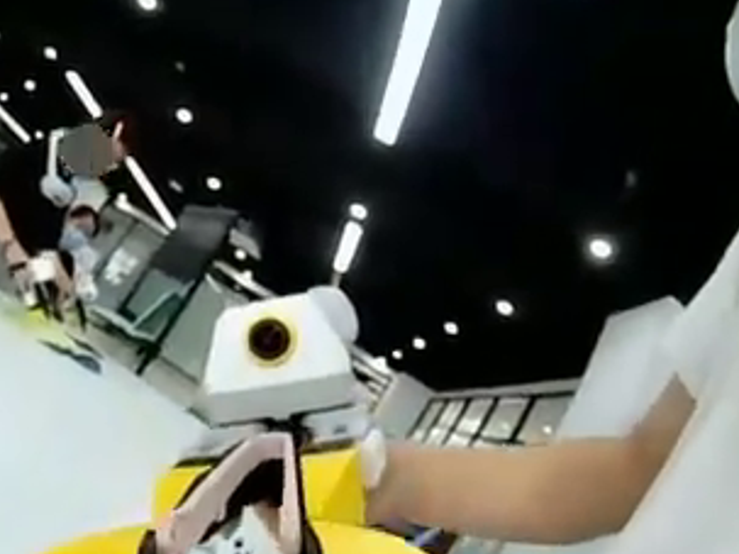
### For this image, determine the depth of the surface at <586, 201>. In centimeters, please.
The distance from the camera to the surface at <586, 201> is 319cm.

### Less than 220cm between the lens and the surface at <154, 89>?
Nope.

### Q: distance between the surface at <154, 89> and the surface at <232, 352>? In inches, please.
A straight line from the surface at <154, 89> to the surface at <232, 352> would be 191in long.

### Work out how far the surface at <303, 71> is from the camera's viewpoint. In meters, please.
From the lens, the surface at <303, 71> is about 3.41m away.

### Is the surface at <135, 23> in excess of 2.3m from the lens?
Yep.

